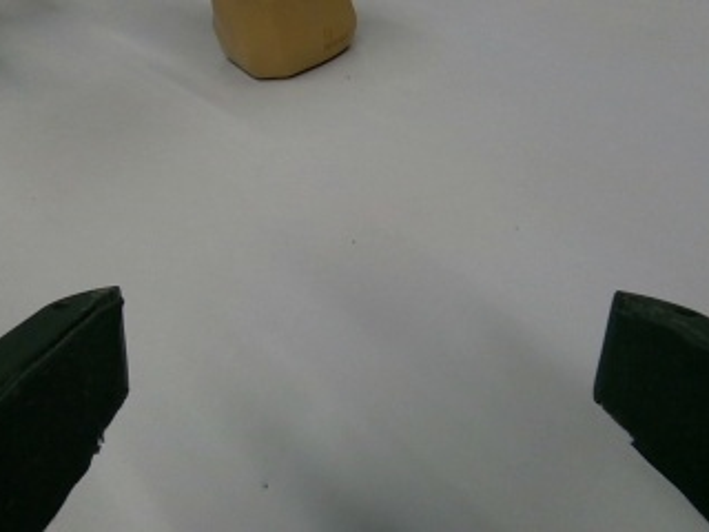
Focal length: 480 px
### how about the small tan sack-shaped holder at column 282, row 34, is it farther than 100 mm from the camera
Yes

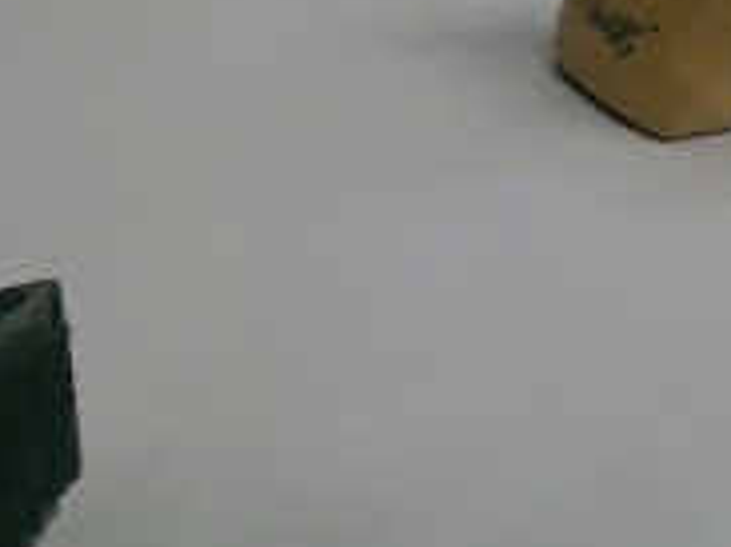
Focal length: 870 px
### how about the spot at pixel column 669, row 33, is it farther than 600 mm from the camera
No

